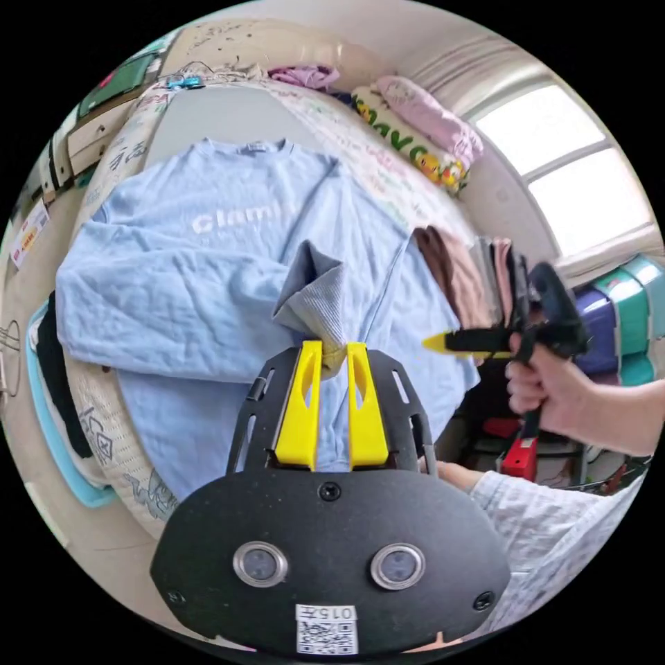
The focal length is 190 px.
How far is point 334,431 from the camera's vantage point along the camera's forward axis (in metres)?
0.24

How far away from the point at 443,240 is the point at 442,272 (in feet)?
0.33

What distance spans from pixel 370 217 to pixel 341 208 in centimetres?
8.3

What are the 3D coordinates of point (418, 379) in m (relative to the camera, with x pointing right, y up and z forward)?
(0.163, -0.078, 0.349)

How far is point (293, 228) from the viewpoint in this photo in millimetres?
304

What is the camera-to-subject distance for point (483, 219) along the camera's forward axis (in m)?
1.24

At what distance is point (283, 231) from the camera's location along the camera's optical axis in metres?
0.29

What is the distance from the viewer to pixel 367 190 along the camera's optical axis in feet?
1.58

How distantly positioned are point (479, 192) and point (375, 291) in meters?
1.93

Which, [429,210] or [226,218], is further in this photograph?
[429,210]

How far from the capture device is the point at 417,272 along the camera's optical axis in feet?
1.46

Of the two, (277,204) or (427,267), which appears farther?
(427,267)

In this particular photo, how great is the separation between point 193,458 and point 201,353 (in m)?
0.12

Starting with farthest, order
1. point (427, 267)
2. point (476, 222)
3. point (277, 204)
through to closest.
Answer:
point (476, 222), point (427, 267), point (277, 204)

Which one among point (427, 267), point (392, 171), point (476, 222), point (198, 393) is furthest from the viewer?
point (476, 222)

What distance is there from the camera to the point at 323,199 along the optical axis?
0.35m

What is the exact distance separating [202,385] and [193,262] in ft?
0.53

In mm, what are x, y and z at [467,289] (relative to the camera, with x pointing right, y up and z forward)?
(424, 158, 523)

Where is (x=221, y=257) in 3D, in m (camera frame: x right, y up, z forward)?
(-0.157, 0.114, 0.228)

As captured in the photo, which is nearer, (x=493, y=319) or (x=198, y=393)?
(x=198, y=393)

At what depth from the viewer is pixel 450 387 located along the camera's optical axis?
1.316 feet

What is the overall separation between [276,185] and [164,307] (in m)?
0.32

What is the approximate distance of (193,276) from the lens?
205mm
